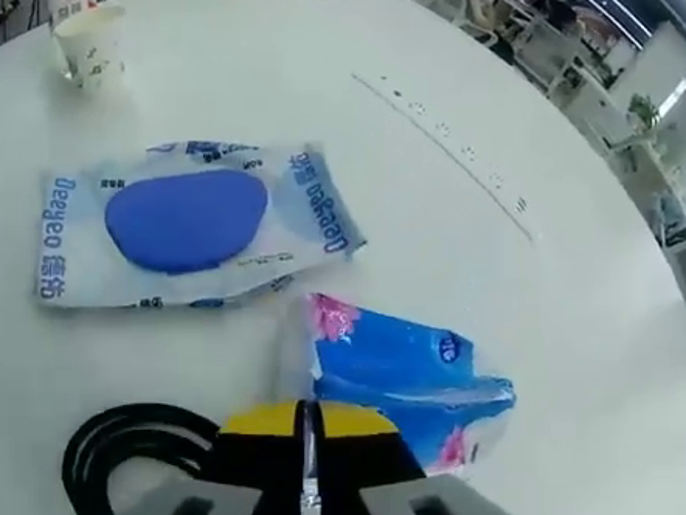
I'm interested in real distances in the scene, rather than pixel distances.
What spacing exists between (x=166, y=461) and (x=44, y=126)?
0.302 metres

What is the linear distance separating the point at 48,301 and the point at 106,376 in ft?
0.182

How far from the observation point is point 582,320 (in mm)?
292

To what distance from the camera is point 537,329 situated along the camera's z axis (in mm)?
258

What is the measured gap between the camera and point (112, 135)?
0.685 feet

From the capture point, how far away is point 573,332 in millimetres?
277

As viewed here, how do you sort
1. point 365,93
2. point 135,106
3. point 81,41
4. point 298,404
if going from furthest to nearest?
point 365,93 > point 135,106 > point 81,41 > point 298,404

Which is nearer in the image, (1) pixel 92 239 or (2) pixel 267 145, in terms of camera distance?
(1) pixel 92 239

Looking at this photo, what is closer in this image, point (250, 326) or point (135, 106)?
point (250, 326)

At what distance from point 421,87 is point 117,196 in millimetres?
389

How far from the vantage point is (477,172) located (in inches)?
13.20

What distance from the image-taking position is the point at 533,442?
7.99 inches

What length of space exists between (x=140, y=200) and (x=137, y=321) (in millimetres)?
79

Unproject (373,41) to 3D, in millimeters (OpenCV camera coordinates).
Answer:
(57, -344, 439)

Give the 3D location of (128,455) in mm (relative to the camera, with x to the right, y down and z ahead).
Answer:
(-106, 102, 117)

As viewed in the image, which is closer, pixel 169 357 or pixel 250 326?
pixel 169 357

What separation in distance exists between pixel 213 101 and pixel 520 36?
119.66 inches

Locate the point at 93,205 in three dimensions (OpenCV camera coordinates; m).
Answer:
(-0.165, -0.036, 0.171)

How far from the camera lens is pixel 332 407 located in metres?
0.101

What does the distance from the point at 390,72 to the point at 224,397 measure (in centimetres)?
42.4

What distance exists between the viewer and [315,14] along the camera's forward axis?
439 mm

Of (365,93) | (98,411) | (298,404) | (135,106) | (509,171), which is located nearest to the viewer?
(298,404)

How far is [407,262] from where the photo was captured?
24.1 cm
